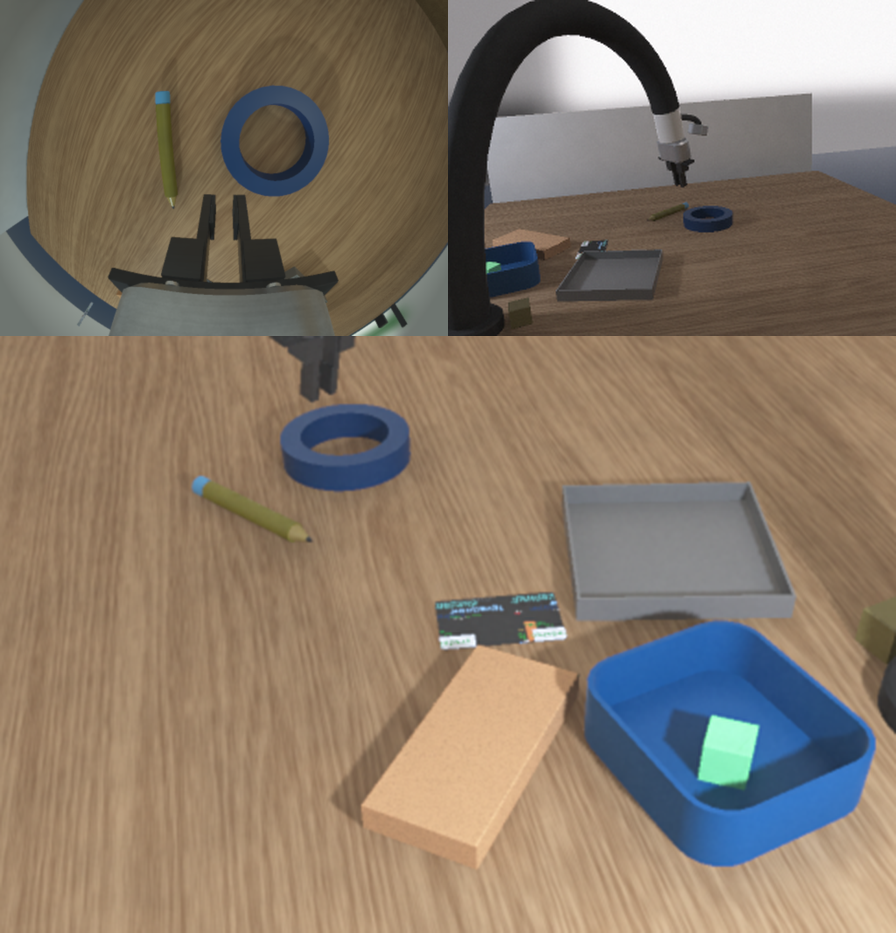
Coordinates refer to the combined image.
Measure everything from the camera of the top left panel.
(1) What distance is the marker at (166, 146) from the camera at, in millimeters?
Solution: 182 mm
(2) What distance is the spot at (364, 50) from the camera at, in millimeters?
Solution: 147 mm
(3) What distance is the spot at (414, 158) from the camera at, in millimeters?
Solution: 179 mm
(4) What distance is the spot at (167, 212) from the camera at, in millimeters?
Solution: 222 mm
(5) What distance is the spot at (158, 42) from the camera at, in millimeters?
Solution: 163 mm
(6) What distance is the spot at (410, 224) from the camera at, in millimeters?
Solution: 214 mm
